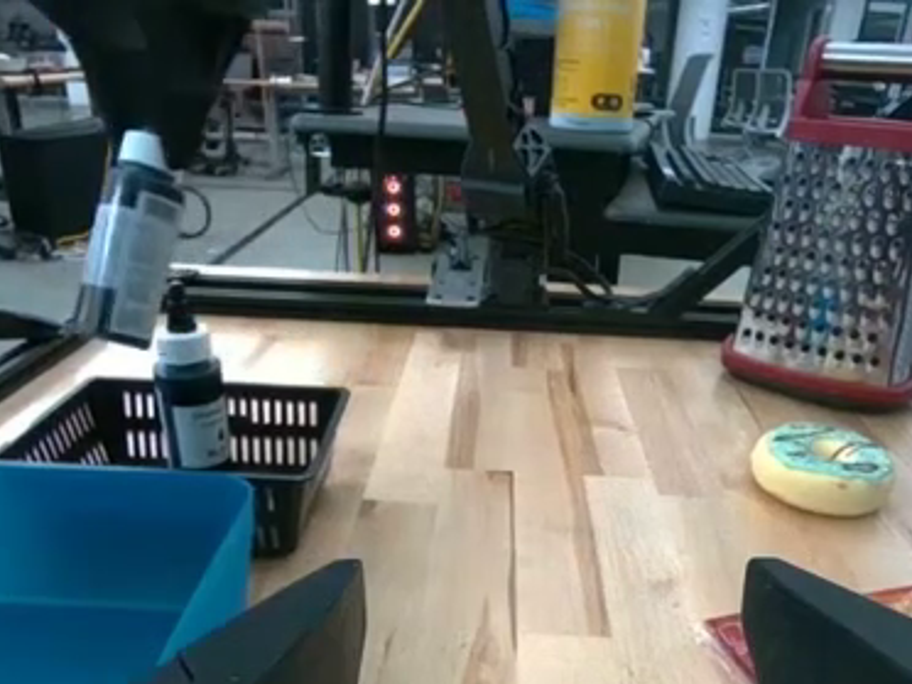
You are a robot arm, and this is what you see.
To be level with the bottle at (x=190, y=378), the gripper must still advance 30.1 centimeters.
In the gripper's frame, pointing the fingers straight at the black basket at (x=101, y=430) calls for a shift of 23.5 centimeters left and 9.1 centimeters down.
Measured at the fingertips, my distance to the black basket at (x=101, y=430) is 42.2 centimeters.
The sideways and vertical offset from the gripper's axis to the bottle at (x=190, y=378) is 16.5 centimeters left and 5.0 centimeters down.
